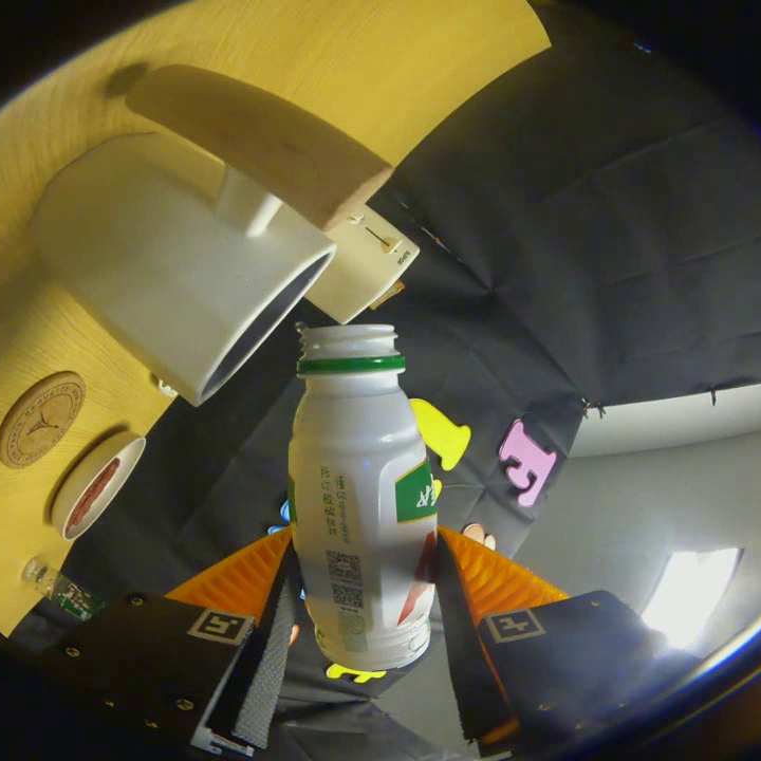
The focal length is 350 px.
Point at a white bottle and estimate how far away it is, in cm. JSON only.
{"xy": [360, 484], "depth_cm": 9.9}
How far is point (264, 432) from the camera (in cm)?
74.6
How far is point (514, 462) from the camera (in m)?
1.03
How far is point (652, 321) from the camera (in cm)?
77.4
